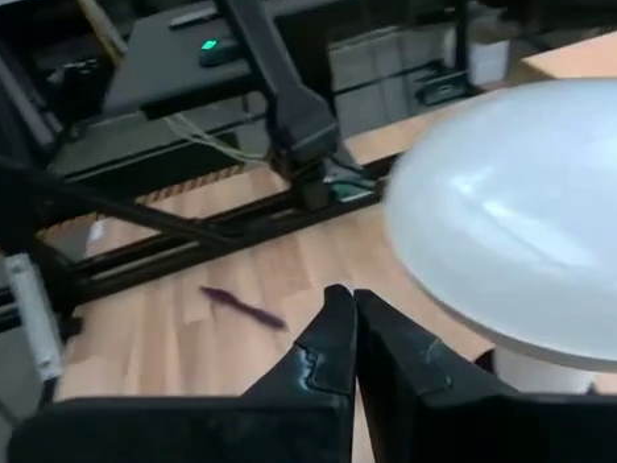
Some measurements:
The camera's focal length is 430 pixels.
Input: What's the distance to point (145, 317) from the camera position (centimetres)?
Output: 54.0
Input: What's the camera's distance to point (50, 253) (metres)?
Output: 0.535
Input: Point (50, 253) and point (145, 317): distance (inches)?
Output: 5.6
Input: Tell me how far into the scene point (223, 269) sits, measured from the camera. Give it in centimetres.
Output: 57.4
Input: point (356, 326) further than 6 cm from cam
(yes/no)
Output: yes
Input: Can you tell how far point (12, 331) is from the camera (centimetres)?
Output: 56.7
